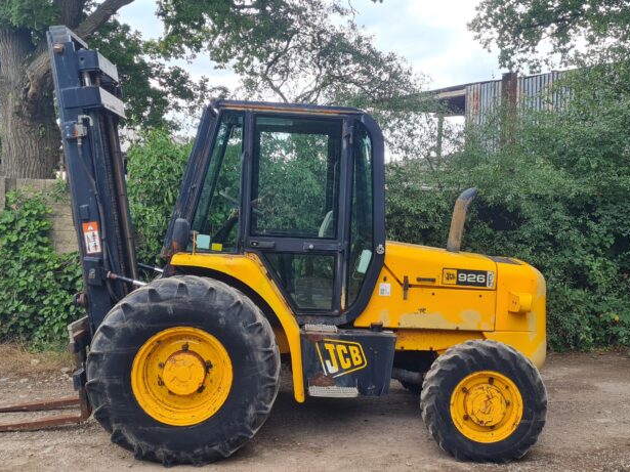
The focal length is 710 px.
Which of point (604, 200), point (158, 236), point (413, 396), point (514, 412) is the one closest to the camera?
point (514, 412)

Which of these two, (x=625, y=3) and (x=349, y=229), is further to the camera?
(x=625, y=3)

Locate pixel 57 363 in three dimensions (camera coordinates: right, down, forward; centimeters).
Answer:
(-262, 131, 729)

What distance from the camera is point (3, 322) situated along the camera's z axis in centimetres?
763

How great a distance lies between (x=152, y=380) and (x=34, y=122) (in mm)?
7303

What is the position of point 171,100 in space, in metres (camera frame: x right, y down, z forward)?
(-2.82, -2.66, 13.99)

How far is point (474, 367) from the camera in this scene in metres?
4.69

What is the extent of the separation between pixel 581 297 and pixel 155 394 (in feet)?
19.9

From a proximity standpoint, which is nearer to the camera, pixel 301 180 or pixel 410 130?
pixel 301 180

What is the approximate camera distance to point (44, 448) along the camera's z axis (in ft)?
15.8

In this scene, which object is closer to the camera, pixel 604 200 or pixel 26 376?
pixel 26 376

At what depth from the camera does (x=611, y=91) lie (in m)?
10.4

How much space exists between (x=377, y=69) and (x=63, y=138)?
302 inches

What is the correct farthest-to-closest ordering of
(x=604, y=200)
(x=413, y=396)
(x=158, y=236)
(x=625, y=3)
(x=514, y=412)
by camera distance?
1. (x=625, y=3)
2. (x=604, y=200)
3. (x=158, y=236)
4. (x=413, y=396)
5. (x=514, y=412)

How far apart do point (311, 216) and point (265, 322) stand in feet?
2.71

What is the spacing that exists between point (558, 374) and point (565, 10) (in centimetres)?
819

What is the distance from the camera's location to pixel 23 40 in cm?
1085

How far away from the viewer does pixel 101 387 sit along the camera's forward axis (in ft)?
14.5

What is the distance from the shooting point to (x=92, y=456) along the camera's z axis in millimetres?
4680

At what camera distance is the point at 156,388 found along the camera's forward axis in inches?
179

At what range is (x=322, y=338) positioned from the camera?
4.75m

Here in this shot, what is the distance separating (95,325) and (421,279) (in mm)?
2347

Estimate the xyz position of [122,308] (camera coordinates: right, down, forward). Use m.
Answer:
(-1.21, 0.46, 4.48)
